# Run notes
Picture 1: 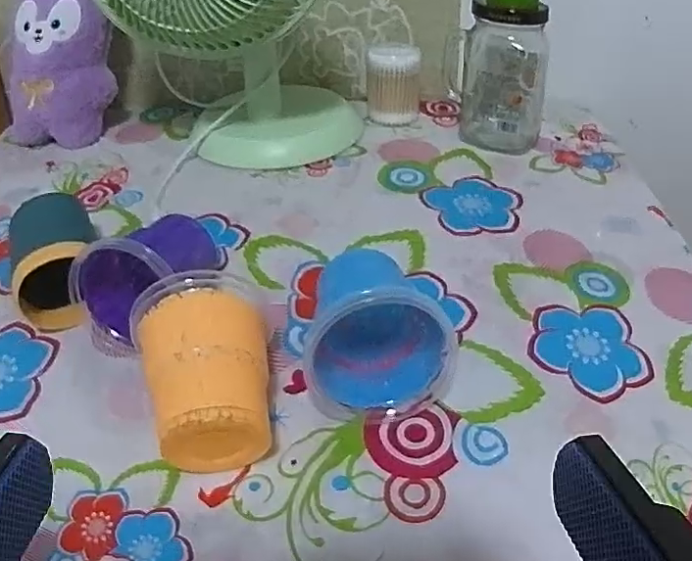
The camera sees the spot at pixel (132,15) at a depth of 449 millimeters.
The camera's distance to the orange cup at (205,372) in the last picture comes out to 266 millimeters.
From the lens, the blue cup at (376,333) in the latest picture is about 351 millimeters away.
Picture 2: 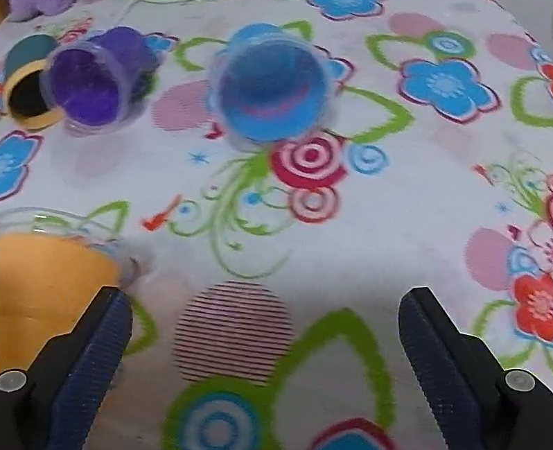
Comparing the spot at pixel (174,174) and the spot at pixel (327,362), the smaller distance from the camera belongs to the spot at pixel (327,362).
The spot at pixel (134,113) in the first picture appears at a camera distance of 666 millimeters.
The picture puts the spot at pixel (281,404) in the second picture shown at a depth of 180 millimeters.
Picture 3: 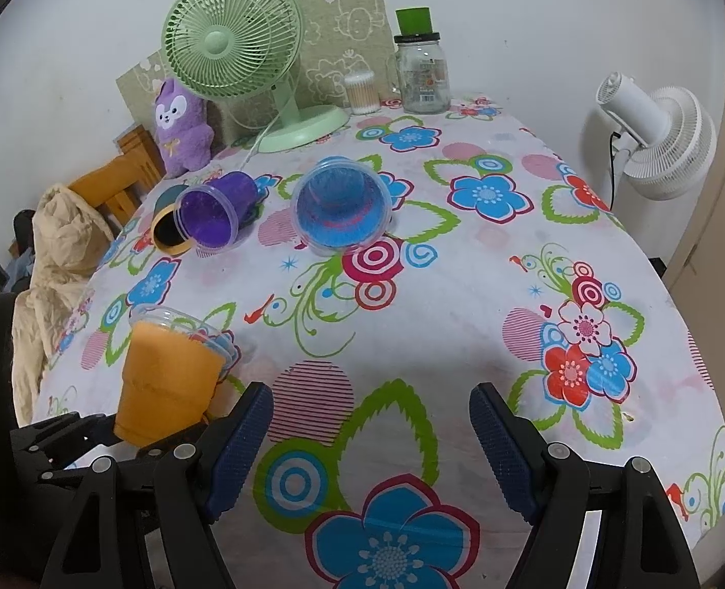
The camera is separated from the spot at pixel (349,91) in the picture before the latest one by 303 millimeters.
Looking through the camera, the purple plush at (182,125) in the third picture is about 465 millimeters away.
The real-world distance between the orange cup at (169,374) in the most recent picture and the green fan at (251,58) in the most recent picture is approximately 396 millimeters.
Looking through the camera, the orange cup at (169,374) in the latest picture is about 151 millimeters away.
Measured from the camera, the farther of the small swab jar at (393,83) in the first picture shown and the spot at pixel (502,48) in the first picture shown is the small swab jar at (393,83) in the first picture shown.
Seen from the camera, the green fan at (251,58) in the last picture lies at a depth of 312 millimeters.
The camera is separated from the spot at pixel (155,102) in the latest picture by 452 millimeters.
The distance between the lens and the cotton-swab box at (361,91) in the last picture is 467 millimeters.
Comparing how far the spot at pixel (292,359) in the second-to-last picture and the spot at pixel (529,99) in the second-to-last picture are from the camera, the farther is the spot at pixel (529,99) in the second-to-last picture.
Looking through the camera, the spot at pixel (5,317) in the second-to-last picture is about 159 millimeters away.
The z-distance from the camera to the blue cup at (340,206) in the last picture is 285 millimeters.
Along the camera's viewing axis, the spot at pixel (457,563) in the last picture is 102 millimeters out.
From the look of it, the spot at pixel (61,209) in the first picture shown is 392 millimeters from the camera.
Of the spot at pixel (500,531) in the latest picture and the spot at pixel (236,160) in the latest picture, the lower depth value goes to the spot at pixel (500,531) in the latest picture.
